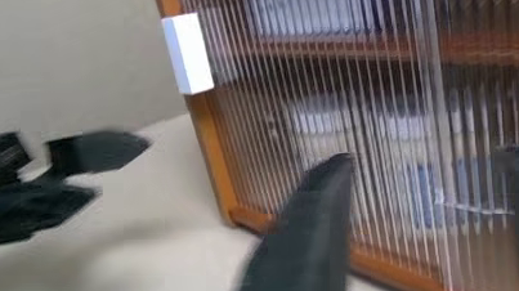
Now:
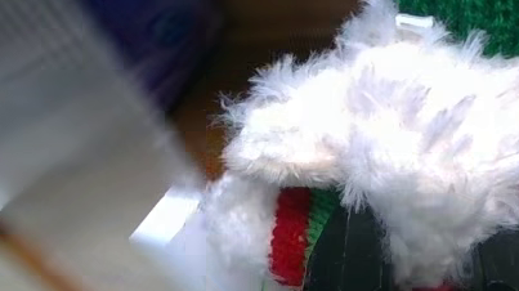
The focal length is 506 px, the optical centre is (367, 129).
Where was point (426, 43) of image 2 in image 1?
out of view
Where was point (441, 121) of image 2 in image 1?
out of view
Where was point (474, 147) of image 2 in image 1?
out of view
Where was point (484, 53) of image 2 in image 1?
out of view
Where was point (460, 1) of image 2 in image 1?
out of view
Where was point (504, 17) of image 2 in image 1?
out of view
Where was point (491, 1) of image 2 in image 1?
out of view
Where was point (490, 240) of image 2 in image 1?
on the gripper
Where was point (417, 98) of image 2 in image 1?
out of view
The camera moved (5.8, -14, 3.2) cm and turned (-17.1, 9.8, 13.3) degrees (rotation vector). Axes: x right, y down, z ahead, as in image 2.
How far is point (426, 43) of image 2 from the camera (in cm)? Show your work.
In image 1: out of view, so can't triangulate
Depth by eye ≈ 9.1 cm
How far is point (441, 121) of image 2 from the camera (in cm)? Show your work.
In image 1: out of view, so can't triangulate
Depth by eye ≈ 7.5 cm
